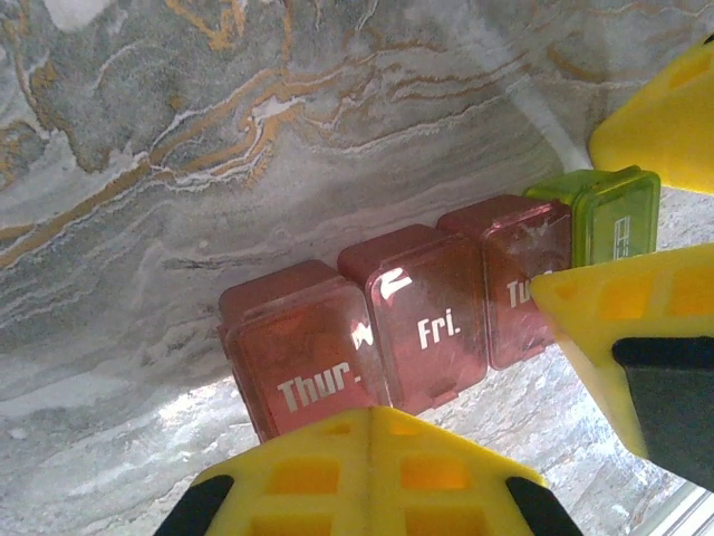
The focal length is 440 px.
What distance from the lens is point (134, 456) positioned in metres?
0.100

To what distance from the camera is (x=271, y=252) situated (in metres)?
0.100

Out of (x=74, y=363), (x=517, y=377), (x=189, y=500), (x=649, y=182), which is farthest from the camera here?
(x=517, y=377)

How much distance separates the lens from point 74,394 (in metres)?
0.091

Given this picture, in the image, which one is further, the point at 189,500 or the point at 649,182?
the point at 649,182

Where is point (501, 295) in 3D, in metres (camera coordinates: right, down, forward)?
(0.033, 0.006, 0.104)

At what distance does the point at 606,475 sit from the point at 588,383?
144 mm

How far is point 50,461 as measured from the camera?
0.304 ft

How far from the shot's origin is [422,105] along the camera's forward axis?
10.6 centimetres

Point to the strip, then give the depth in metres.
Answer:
(430, 323), 0.097 metres

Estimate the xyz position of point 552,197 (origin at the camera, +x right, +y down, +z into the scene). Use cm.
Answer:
(4.9, -1.9, 11.3)

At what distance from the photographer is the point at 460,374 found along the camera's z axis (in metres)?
0.106

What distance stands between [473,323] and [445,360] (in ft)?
0.035

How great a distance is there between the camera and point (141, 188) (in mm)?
85

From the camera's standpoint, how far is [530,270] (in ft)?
0.347

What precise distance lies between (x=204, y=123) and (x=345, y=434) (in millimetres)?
65

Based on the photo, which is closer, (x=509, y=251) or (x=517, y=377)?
(x=509, y=251)

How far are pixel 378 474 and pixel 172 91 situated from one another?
77 millimetres
